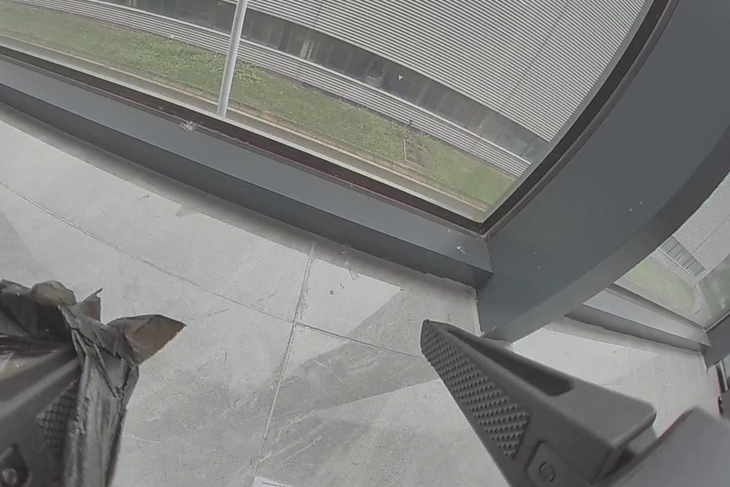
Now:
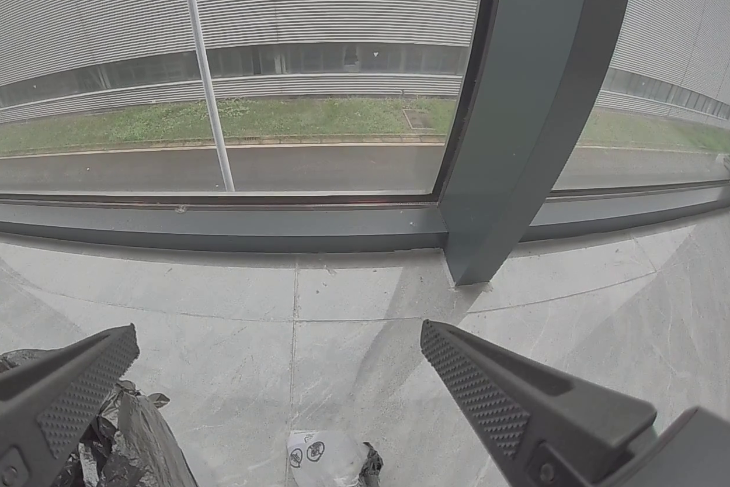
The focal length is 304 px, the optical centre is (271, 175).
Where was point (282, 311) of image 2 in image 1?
[282, 304]
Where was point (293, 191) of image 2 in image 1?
[338, 158]
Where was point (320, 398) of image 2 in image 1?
[305, 438]
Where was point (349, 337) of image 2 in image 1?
[359, 364]
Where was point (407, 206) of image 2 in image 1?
[455, 228]
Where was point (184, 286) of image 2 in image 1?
[158, 226]
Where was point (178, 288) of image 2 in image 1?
[150, 225]
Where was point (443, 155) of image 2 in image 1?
[518, 186]
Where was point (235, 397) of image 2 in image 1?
[187, 407]
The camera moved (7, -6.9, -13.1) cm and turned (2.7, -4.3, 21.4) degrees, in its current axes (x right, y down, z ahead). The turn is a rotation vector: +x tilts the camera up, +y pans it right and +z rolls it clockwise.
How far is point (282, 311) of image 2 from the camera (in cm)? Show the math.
Same point in image 1: (282, 304)
Lens distortion: small
Without the rotation = (282, 304) rotated by (-2.7, 4.3, -21.4) degrees = (356, 305)
Parallax in x = 356 - 282 = 74 px
Pixels from centre = 356 - 271 = 85 px
Depth = (focal length * move right - pixels from centre * move ahead) / parallax = (304 * 7 - 85 * (-13.1)) / 74 = (2128 - (-1113.5)) / 74 = 3241.5 / 74 = 43.8 cm
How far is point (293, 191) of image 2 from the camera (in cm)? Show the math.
Same point in image 1: (338, 158)
Lens distortion: small
Without the rotation = (338, 158) rotated by (-2.7, 4.3, -21.4) degrees = (353, 144)
Parallax in x = 353 - 293 = 60 px
Pixels from centre = 353 - 271 = 82 px
Depth = (focal length * move right - pixels from centre * move ahead) / parallax = (304 * 7 - 82 * (-13.1)) / 60 = (2128 - (-1074.2)) / 60 = 3202.2 / 60 = 53.4 cm
